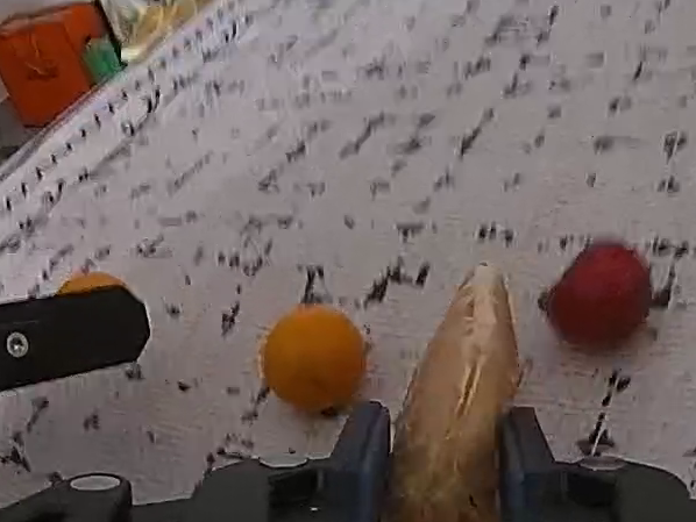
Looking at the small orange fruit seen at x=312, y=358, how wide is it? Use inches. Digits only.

1

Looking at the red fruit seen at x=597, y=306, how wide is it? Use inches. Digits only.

1

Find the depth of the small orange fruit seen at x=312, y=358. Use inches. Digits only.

8

